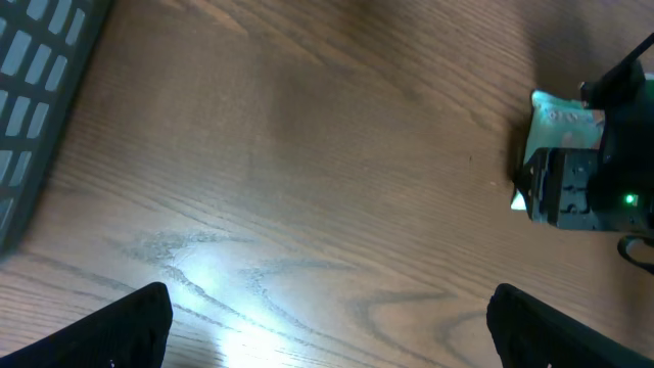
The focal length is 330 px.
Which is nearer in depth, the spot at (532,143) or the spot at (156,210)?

The spot at (156,210)

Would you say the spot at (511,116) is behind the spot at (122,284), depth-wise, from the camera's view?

Yes

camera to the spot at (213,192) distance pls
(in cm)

Roughly 30.8 cm

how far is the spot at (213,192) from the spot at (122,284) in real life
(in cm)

Roughly 11.4 cm

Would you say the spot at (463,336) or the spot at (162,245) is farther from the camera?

The spot at (463,336)

